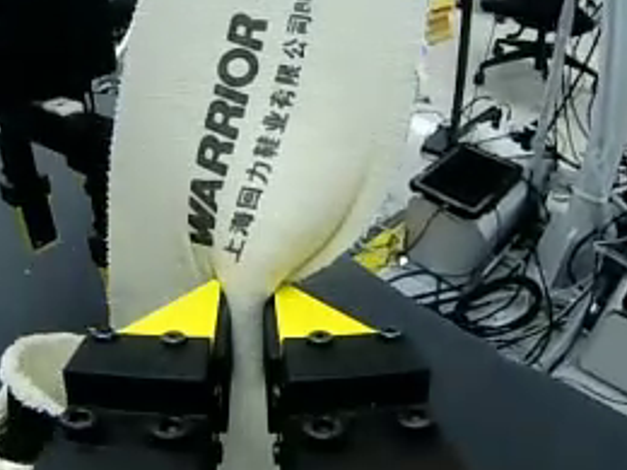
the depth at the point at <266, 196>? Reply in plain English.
The point at <266, 196> appears at a camera distance of 4.2 inches.
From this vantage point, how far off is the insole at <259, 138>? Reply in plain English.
In this image, the depth of the insole at <259, 138> is roughly 4.0 inches.
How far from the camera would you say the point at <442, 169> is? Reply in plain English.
The range from the camera to the point at <442, 169> is 49.2 inches.
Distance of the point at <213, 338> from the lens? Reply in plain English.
The distance from the camera to the point at <213, 338> comes out to 3.5 inches.
